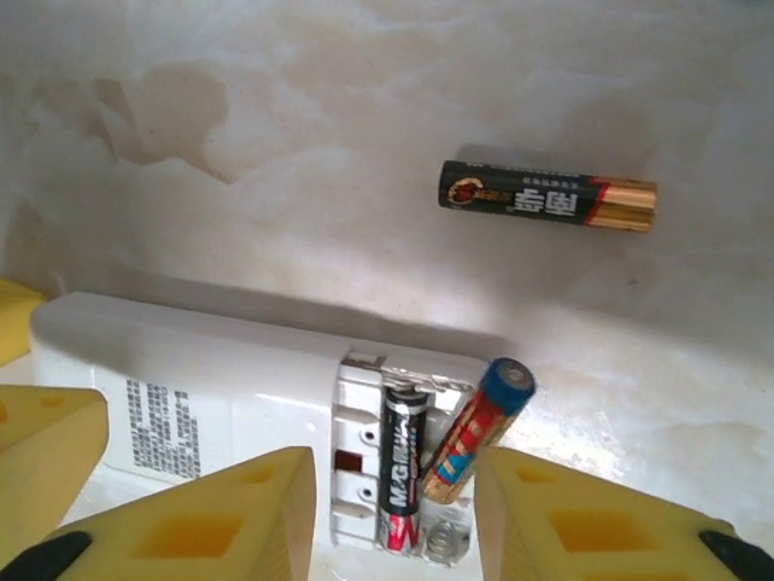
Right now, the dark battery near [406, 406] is 3.3 centimetres from the gripper tips.
